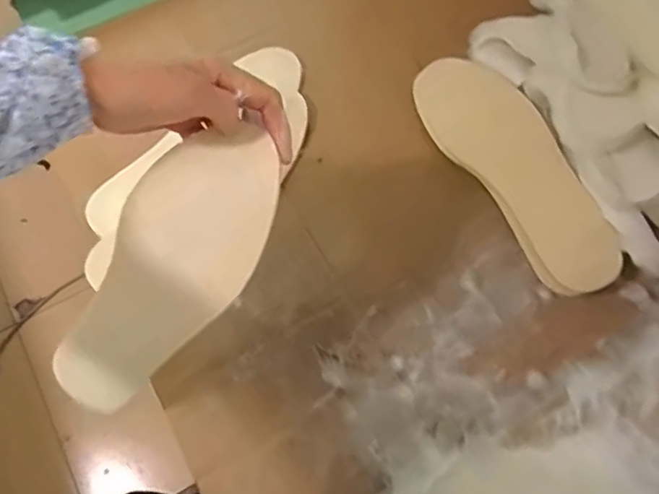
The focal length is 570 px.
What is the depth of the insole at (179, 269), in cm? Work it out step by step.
Endpoints: (252, 127), (109, 412)
True size ≈ 23.2 cm
Apparent size = √((252 − 109)² + (412 − 127)²) = 319 px
Distance from the camera = focal length × true size / apparent size = 570 × 23.2 / 319 = 41.5 cm
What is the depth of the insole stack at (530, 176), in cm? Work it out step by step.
Endpoints: (433, 60), (606, 286)
True size ≈ 27.6 cm
Apparent size = √((606 − 433)² + (286 − 60)²) = 285 px
Distance from the camera = focal length × true size / apparent size = 570 × 27.6 / 285 = 55.2 cm
